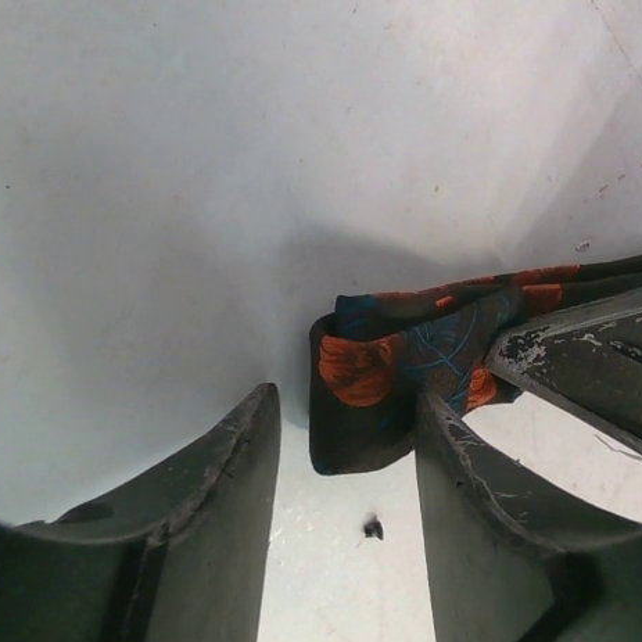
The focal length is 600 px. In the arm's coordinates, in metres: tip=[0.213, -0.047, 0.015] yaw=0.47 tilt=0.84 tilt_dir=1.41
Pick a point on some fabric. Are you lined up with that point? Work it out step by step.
Fabric: pixel (402, 340)
Spot straight below the gripper: (342, 404)
Gap right in the picture ≈ 0.012 m
Gap up in the picture ≈ 0.016 m
Picture right, in the arm's axes = (cos(yaw), sin(yaw)) = (cos(0.47), sin(0.47)) = (0.892, 0.453)
Picture up, in the arm's axes = (-sin(yaw), cos(yaw)) = (-0.453, 0.892)
Move = gap right · picture right + gap up · picture up = 0.012 · (0.892, 0.453) + 0.016 · (-0.453, 0.892) = (0.003, 0.020) m
New position = tip + move = (0.213, -0.047) + (0.003, 0.020) = (0.216, -0.027) m
Length of the move = √(0.003² + 0.020²) = 0.02022 m
Lined up (within 0.02 m)? 0.02022 ≥ 0.02, so no
